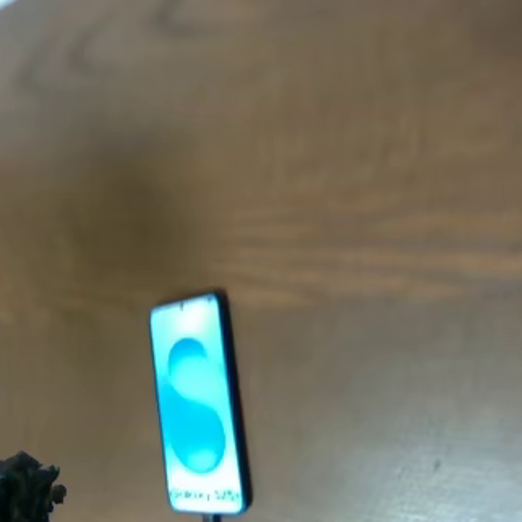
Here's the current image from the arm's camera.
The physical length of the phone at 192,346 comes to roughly 159 mm.
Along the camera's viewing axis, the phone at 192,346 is 399 mm out.
